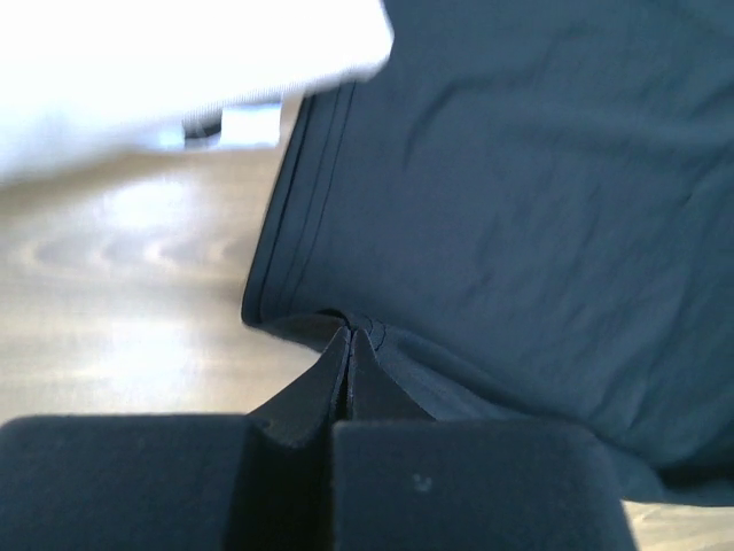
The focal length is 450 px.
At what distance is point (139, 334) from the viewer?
20.9 centimetres

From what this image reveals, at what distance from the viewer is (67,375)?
0.667ft

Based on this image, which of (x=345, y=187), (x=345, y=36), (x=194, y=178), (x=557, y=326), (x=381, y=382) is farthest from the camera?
(x=557, y=326)

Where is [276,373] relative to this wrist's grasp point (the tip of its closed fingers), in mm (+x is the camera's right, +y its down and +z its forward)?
(-42, 29, 83)

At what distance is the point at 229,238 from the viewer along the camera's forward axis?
0.692 feet

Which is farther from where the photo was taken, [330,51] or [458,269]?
[458,269]

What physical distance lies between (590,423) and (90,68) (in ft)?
1.059

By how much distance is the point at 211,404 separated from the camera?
225mm

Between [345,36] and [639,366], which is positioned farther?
[639,366]

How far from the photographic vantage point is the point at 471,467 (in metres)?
0.031

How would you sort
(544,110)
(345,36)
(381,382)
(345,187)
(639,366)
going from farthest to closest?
(639,366) > (544,110) > (345,187) > (345,36) > (381,382)

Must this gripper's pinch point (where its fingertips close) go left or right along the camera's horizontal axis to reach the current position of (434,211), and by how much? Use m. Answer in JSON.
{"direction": "right", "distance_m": 0.040}

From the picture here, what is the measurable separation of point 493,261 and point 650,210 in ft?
0.368

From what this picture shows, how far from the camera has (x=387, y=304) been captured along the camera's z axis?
0.241 m

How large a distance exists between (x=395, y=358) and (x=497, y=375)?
0.071m

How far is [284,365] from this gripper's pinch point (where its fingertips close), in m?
0.094

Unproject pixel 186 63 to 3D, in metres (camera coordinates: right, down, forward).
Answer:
(-0.047, -0.056, 0.114)

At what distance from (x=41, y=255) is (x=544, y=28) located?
0.871 feet

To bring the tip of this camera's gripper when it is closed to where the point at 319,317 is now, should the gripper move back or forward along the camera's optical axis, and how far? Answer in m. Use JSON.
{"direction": "forward", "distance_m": 0.079}

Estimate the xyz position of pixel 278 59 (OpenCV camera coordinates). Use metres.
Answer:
(-0.025, -0.061, 0.122)

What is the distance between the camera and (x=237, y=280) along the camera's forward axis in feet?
0.709

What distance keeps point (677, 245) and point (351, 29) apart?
0.267 metres

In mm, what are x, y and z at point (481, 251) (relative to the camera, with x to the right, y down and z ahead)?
(63, -16, 253)

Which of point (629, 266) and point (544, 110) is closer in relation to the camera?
point (544, 110)

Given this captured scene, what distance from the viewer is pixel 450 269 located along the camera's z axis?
24.8 centimetres

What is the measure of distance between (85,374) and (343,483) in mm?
220

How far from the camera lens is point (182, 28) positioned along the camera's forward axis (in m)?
0.111
